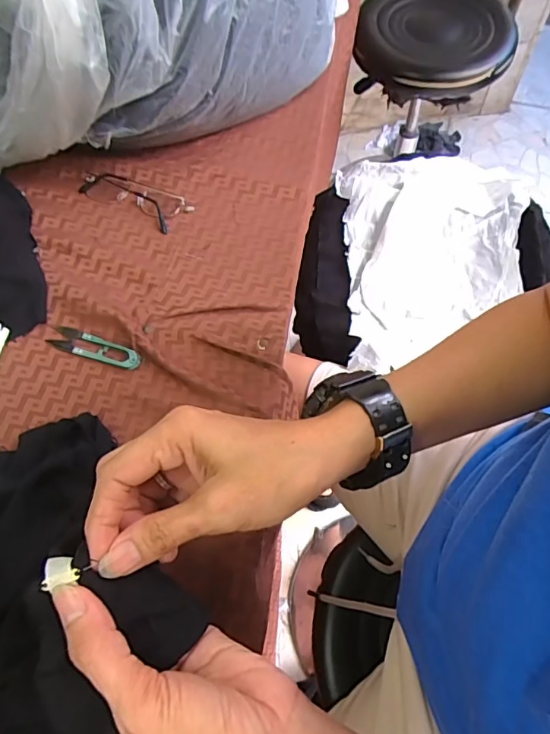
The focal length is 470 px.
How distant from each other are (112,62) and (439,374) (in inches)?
15.80

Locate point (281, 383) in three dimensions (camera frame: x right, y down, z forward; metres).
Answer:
(0.006, 0.016, 0.461)

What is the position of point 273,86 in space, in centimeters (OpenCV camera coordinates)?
(-0.2, -33.7, 56.9)

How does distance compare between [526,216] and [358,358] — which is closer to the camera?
[358,358]

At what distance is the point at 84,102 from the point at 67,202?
14.2 cm

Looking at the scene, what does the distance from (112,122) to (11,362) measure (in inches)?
10.65

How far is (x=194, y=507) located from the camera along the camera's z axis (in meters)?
0.231

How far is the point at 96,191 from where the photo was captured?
1.857 ft

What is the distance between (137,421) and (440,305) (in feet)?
1.339

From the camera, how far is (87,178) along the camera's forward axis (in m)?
0.568

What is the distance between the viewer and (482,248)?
2.178 ft

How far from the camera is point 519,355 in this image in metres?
0.304

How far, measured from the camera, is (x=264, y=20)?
0.506 meters

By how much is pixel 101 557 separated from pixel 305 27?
0.598m

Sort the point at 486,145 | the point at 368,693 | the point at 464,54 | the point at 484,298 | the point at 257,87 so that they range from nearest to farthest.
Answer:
the point at 368,693
the point at 257,87
the point at 484,298
the point at 464,54
the point at 486,145

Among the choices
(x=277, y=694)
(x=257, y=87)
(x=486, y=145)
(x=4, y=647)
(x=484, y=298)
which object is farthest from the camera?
(x=486, y=145)

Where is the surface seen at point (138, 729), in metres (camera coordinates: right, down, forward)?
(-0.055, 0.146, 0.191)

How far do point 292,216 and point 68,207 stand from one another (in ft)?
0.872

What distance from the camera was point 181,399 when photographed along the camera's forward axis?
45.2cm

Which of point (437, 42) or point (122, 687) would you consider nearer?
point (122, 687)

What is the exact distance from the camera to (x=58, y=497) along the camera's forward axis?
39.6 centimetres

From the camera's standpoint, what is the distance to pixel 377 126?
145.0cm
